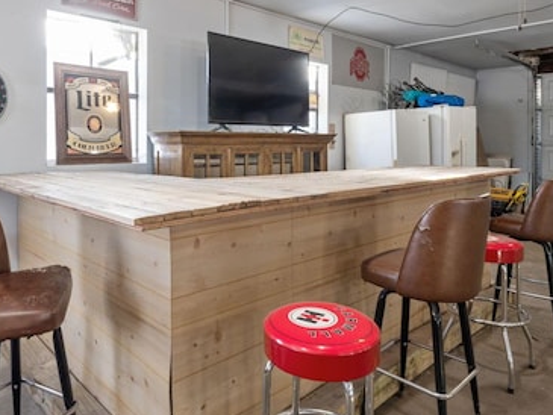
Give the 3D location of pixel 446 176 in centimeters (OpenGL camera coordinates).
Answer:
(97, 19, -267)

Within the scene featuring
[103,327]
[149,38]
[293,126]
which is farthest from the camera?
[293,126]

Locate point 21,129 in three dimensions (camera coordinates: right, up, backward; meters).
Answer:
(-1.73, 0.53, -2.76)

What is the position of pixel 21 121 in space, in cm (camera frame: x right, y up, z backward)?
(-173, 58, -276)

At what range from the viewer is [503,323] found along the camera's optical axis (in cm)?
246

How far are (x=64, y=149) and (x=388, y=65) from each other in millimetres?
4656

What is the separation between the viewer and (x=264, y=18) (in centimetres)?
439

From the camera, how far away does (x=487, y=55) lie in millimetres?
7132

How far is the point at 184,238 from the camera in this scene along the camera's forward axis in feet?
4.69

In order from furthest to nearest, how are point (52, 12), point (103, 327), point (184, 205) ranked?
1. point (52, 12)
2. point (103, 327)
3. point (184, 205)

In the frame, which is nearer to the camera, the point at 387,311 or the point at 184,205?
the point at 184,205

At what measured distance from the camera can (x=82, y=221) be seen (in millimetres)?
1916

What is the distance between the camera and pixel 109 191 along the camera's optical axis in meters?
1.70

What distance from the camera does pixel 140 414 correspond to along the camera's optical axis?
1639 millimetres

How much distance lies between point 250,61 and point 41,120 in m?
1.92

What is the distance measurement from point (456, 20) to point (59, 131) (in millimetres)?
4510

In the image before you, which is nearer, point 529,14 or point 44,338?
point 44,338

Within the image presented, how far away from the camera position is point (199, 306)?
1519mm

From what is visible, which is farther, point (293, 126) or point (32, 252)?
point (293, 126)

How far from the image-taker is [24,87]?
2.75 meters

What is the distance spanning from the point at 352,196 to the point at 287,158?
7.61ft

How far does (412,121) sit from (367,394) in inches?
182

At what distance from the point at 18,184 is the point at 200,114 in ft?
6.85
